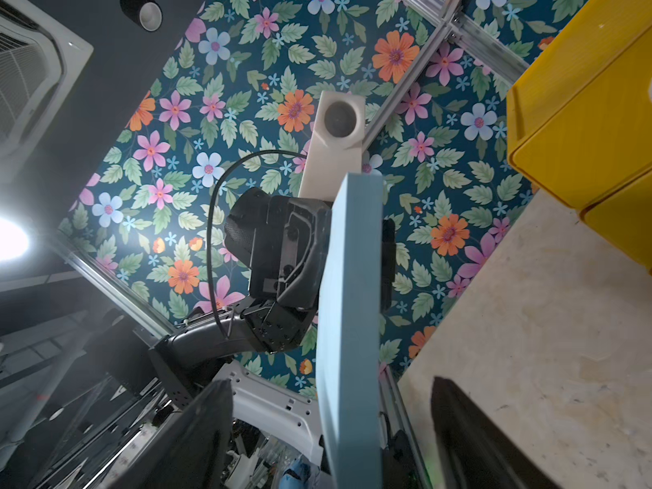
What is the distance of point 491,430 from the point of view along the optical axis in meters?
0.071

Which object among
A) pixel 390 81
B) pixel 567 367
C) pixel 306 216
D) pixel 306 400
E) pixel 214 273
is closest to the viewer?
pixel 306 216

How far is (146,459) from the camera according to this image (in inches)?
2.64

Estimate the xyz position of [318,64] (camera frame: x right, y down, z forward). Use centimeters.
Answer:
(-2.0, -41.9, 67.2)

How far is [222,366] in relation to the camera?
41.9 centimetres

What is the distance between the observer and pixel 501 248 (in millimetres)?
587

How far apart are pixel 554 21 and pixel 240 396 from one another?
84.1 cm

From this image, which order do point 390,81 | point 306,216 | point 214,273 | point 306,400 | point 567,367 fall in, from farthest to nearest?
1. point 214,273
2. point 390,81
3. point 306,400
4. point 567,367
5. point 306,216

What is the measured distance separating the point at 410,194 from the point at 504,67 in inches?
13.49

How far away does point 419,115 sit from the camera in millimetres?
678

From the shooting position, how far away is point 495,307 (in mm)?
494

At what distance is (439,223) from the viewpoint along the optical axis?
69.5 cm

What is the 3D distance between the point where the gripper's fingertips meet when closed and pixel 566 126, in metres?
0.234

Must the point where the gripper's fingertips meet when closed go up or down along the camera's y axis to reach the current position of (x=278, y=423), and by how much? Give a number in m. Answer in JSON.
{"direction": "down", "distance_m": 0.193}

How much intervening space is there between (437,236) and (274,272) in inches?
23.54

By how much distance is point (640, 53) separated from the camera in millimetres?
157

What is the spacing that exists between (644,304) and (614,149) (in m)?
0.206

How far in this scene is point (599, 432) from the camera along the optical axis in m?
0.261

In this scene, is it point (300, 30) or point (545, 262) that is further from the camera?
point (300, 30)

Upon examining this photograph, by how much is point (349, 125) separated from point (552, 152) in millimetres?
157

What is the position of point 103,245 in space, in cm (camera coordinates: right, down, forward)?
(-62.1, 0.2, 75.3)

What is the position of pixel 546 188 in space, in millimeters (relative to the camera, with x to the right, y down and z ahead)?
(181, -43, 226)

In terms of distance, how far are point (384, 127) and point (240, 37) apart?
0.424m

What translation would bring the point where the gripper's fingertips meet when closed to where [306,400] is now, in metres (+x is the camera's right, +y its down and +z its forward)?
(-0.029, 0.173, 0.326)

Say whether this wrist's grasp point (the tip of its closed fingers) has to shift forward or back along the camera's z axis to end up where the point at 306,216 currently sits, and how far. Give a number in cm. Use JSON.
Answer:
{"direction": "forward", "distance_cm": 6.7}

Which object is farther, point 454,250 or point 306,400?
point 454,250

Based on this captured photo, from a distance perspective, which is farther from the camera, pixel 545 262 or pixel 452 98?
pixel 452 98
